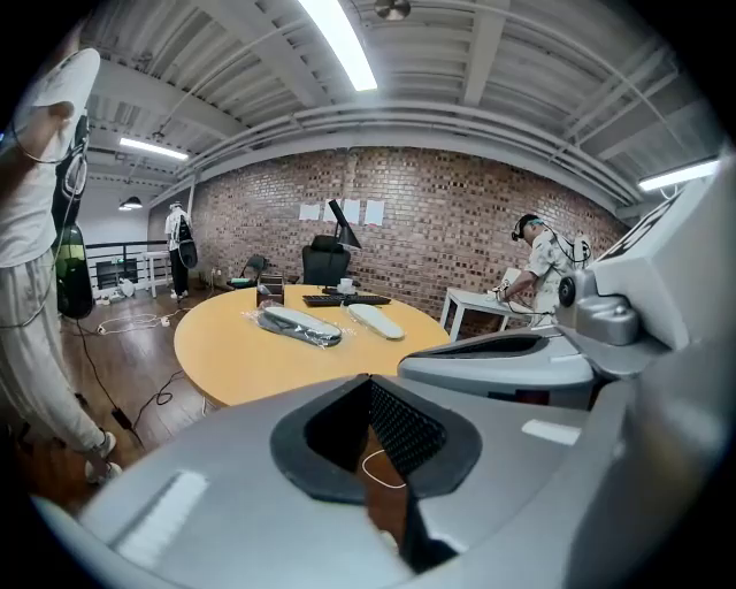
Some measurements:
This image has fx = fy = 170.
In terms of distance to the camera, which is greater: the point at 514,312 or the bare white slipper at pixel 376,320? the point at 514,312
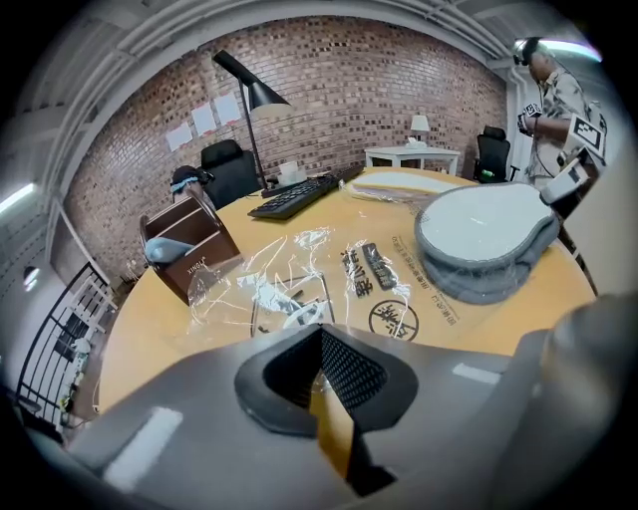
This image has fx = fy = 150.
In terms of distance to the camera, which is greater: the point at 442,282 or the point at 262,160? the point at 262,160
